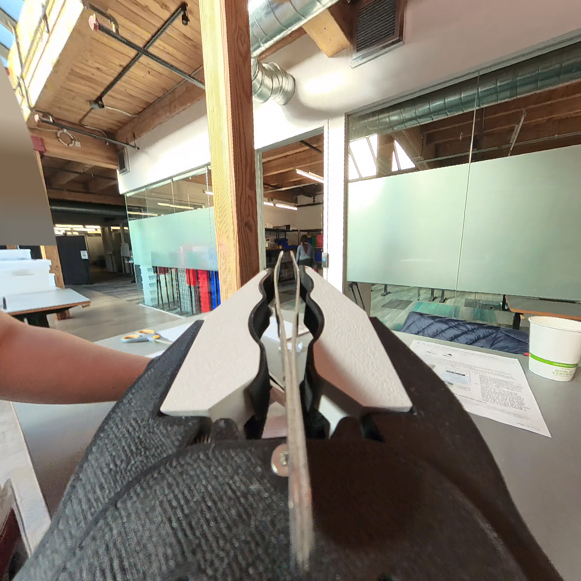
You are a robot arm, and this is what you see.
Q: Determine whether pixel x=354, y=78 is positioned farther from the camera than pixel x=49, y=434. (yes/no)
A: Yes.
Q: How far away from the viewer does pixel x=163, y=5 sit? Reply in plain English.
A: 2.21 meters, roughly.
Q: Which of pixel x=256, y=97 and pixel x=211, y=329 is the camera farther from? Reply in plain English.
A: Farther: pixel x=256, y=97
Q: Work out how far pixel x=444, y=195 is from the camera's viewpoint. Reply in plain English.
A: Around 1.85 meters.
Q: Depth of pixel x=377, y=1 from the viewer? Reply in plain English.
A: Close to 1.81 meters.
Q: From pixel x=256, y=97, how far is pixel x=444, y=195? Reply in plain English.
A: My estimate is 1.81 meters.
